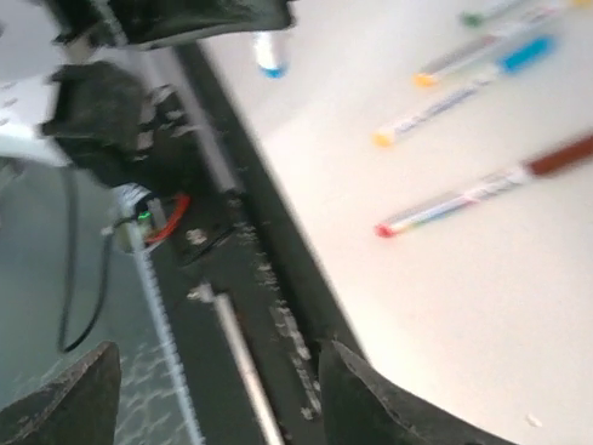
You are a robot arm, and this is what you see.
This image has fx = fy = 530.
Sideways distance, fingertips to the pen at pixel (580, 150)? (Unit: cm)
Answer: My estimate is 21.0 centimetres to the right.
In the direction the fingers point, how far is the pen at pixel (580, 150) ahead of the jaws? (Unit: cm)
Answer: 17.4 centimetres.
